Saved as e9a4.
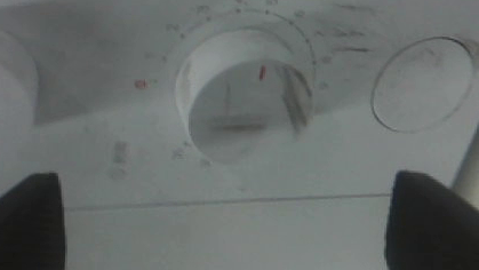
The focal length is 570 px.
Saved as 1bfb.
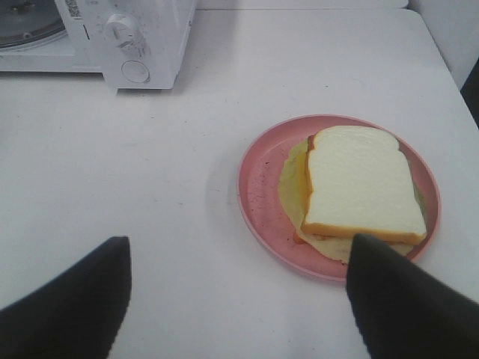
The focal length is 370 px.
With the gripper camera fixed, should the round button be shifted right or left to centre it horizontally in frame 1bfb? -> Right.
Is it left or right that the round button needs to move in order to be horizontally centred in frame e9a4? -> Left.
